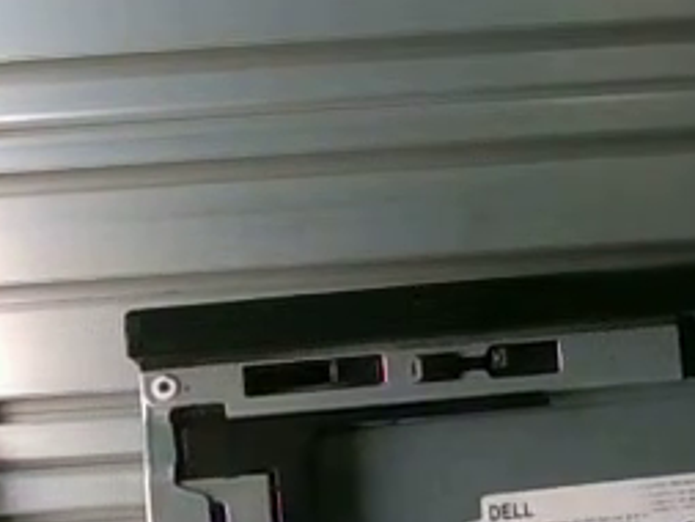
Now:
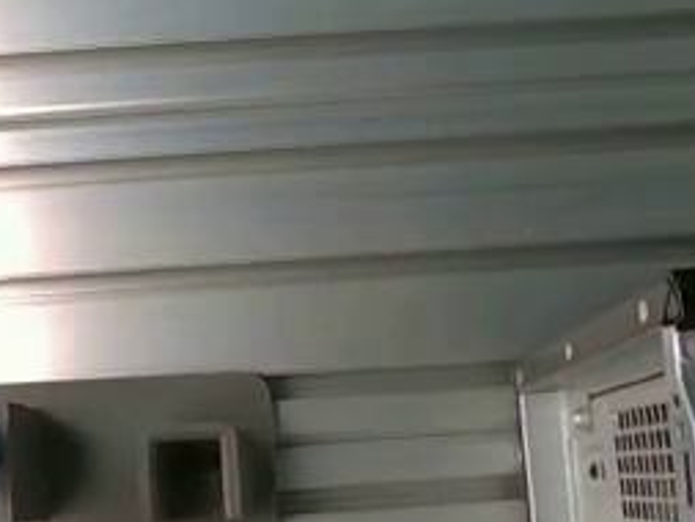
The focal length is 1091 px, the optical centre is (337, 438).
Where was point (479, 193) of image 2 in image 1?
[186, 218]
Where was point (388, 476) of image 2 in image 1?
[92, 501]
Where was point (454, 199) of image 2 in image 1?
[161, 223]
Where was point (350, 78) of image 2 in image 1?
[59, 103]
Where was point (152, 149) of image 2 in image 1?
out of view
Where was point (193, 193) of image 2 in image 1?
out of view
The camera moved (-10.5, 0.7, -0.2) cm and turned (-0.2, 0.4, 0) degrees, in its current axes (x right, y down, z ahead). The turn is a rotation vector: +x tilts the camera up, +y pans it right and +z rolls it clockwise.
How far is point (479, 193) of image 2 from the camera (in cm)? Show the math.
Same point in image 1: (186, 218)
Lens distortion: small
Without the rotation = (186, 218) rotated by (0.2, -0.4, 0) degrees = (178, 214)
Disparity in x = 178 - 479 = -301 px
Pixels from centre = 178 - 337 = -159 px
Depth = (focal length * move right - pixels from centre * move ahead) / disparity = (1091 * (-10.5) - (-159) * (-0.2)) / (-301) = (-11455.5 - 31.8) / (-301) = -11487.3 / (-301) = 38.2 cm
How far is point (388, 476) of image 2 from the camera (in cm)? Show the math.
Same point in image 1: (92, 501)
Lens distortion: small
Without the rotation = (92, 501) rotated by (0.2, -0.4, 0) degrees = (84, 497)
Disparity in x = 84 - 388 = -304 px
Pixels from centre = 84 - 337 = -253 px
Depth = (focal length * move right - pixels from centre * move ahead) / disparity = (1091 * (-10.5) - (-253) * (-0.2)) / (-304) = (-11455.5 - 50.6) / (-304) = -11506.1 / (-304) = 37.8 cm
